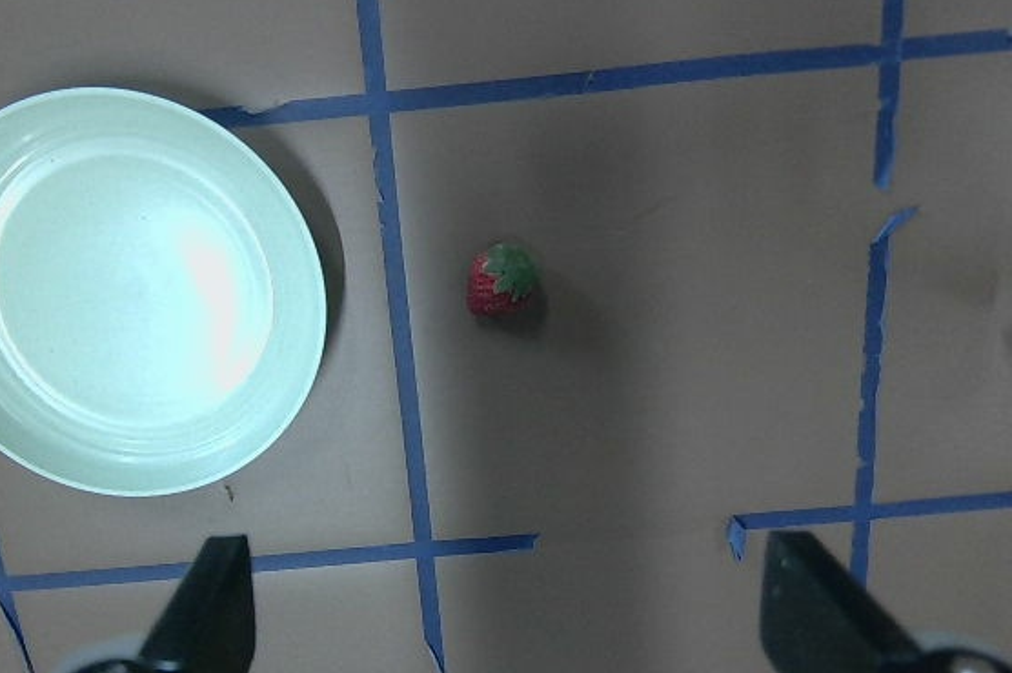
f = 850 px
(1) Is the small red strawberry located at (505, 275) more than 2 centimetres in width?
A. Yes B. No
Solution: A. Yes
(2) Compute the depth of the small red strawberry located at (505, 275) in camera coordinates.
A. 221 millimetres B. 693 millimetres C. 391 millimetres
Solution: C. 391 millimetres
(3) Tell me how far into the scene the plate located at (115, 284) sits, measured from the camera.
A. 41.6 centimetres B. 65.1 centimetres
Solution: A. 41.6 centimetres
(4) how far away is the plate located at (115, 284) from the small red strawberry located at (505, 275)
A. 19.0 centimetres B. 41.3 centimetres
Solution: A. 19.0 centimetres
